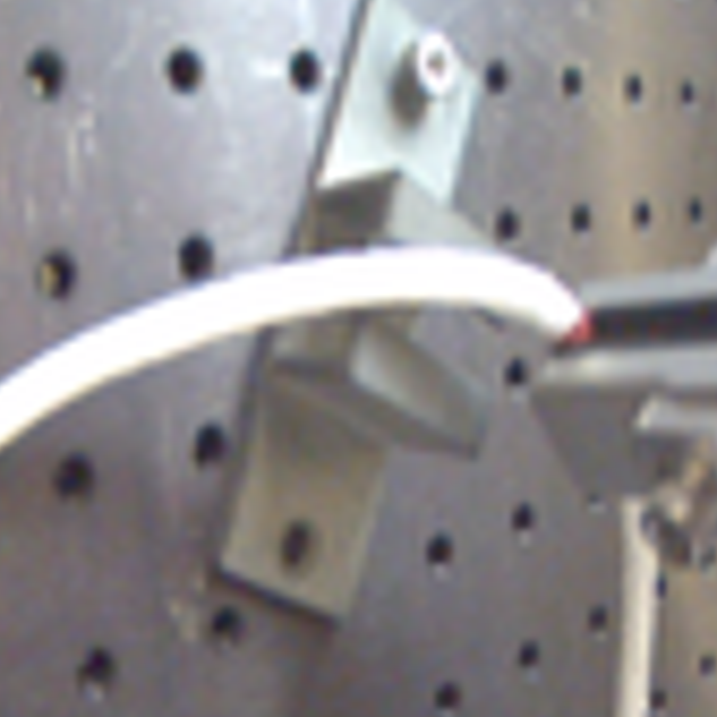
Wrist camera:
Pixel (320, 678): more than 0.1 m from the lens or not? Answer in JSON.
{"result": true}
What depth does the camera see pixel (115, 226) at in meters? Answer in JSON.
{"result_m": 0.142}
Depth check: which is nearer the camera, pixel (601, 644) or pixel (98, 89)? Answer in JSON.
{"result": "pixel (98, 89)"}
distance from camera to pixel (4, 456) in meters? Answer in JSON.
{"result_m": 0.132}
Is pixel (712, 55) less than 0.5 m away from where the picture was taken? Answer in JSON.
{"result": true}
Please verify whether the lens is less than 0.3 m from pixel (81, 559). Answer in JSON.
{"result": true}
